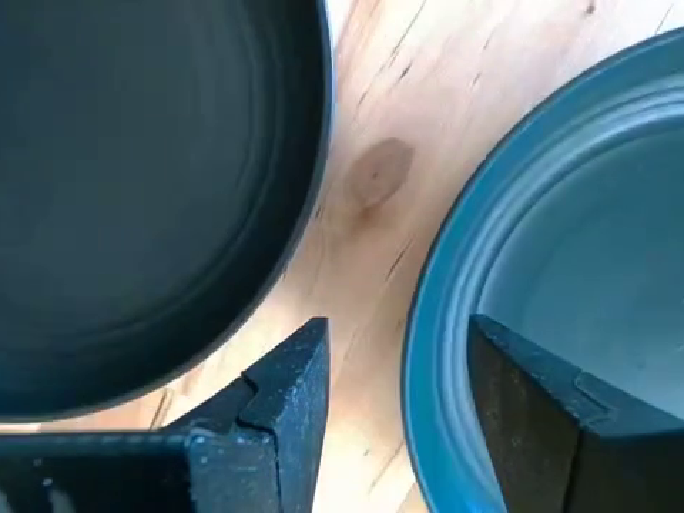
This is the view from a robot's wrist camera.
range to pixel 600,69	5 inches
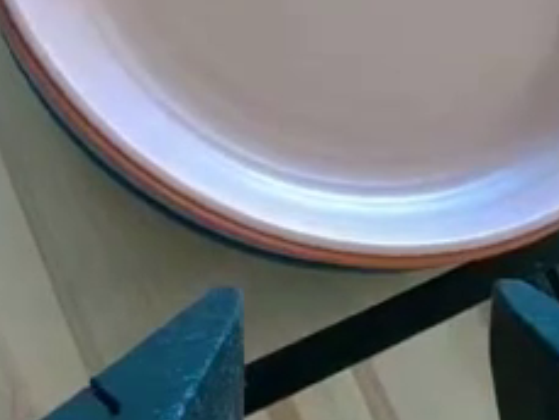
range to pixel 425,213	8 inches
